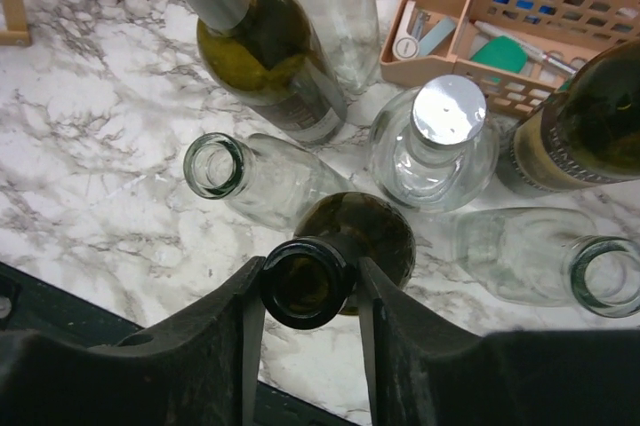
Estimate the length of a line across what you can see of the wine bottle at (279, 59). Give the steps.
Actual size ≈ 6.8 cm
Endpoints: (222, 86), (318, 42)
Apparent size = √((318 − 222)² + (86 − 42)²) = 106 px
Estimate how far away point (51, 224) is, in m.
0.49
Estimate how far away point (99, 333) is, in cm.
47.1
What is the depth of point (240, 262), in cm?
43.8
